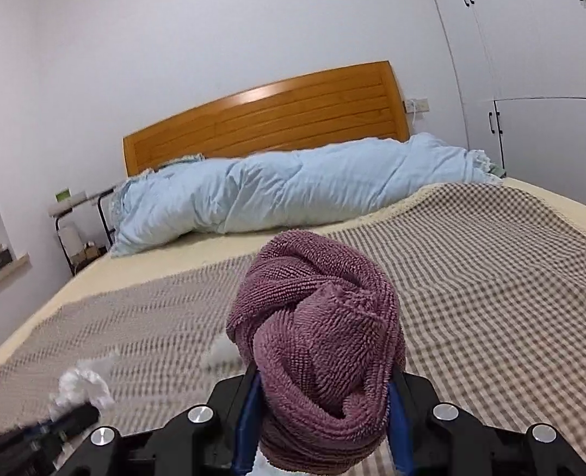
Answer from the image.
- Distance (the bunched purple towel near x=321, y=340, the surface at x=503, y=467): 6.2 centimetres
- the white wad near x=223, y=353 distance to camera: 43.0 centimetres
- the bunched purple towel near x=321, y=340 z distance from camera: 9.4 centimetres
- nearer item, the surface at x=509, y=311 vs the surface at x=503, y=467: the surface at x=503, y=467
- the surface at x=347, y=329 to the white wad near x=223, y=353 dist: 37.6 centimetres
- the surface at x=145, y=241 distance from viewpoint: 126.4 centimetres
